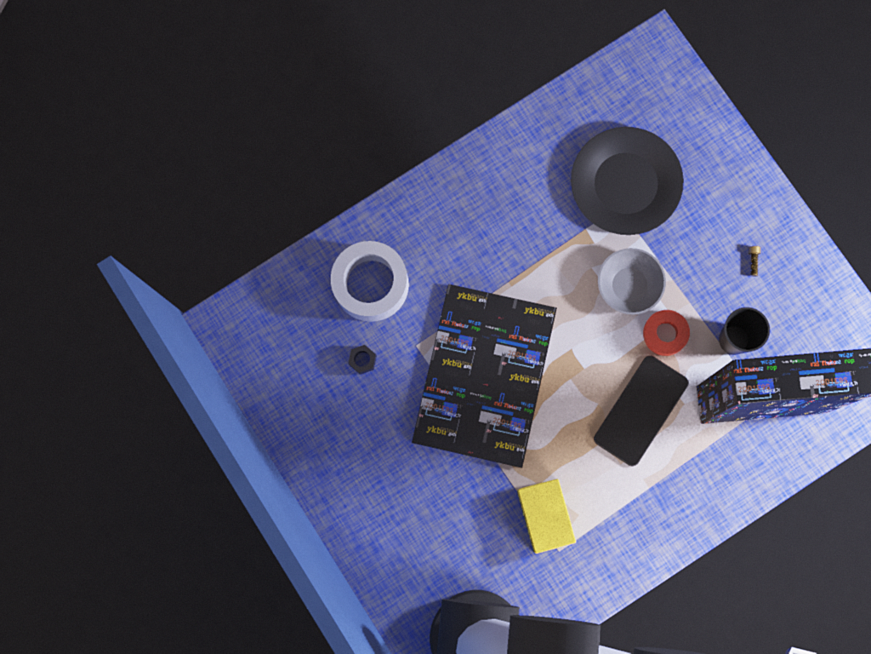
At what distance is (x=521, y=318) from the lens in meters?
1.952

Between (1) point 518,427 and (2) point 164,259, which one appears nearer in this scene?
(1) point 518,427

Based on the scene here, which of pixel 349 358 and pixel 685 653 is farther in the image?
pixel 349 358

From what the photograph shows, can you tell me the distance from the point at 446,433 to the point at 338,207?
93.7 cm

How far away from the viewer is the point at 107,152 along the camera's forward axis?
9.097 ft

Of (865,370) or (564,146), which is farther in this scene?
(564,146)

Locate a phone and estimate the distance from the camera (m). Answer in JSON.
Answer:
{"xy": [640, 410], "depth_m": 1.924}

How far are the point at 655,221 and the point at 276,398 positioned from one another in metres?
0.641

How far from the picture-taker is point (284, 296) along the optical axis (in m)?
1.981

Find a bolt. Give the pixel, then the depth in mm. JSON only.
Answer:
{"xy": [754, 260], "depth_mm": 1951}

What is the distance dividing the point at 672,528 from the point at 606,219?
478 millimetres

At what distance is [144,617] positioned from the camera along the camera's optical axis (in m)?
2.604

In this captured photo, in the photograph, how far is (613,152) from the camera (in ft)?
6.547

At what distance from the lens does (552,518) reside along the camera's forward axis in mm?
1876

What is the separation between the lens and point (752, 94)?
2747mm

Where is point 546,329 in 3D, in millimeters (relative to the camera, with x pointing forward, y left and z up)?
(1948, -169, -3)

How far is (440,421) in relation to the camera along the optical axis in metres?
1.930

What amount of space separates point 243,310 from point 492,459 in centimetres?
44.7

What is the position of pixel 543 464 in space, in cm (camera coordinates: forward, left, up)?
(192.4, -16.3, -20.7)
